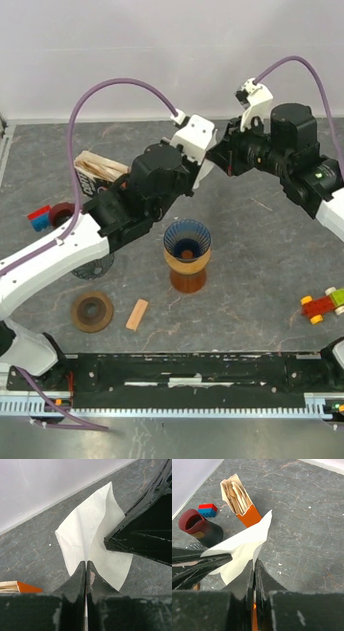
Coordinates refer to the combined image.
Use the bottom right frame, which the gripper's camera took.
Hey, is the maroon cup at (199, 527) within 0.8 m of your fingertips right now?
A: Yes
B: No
A

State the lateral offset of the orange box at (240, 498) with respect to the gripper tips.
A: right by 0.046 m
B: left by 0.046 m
B

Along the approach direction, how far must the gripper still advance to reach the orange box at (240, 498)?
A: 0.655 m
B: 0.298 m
B

